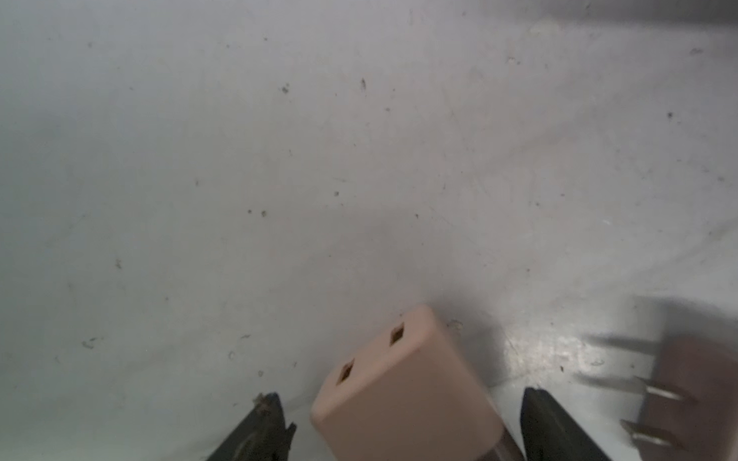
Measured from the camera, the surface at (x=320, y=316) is 10.8 cm away.
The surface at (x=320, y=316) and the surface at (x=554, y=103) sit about 9.2 cm from each other.
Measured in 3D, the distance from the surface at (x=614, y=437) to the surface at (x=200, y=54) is 17.1 cm.
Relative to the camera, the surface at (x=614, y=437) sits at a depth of 10.7 cm.
